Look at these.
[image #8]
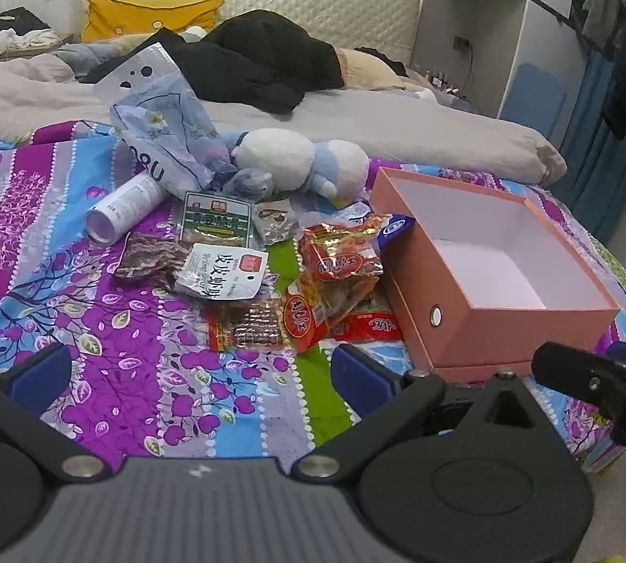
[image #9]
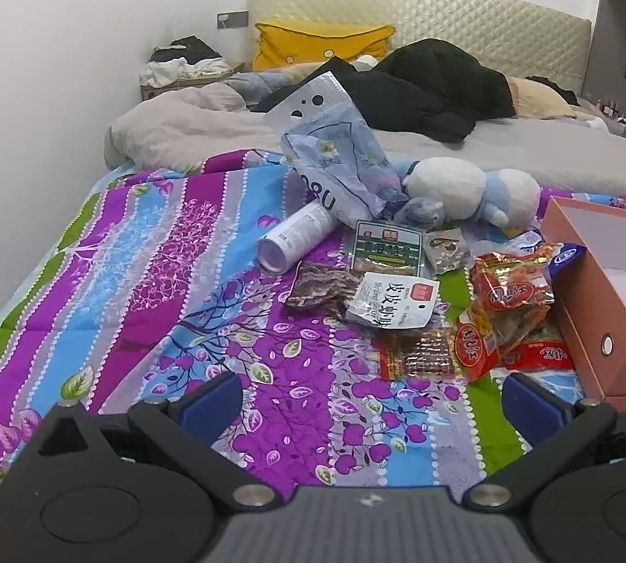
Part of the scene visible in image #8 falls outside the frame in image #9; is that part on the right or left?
Right

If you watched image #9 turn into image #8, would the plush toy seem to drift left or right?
Left

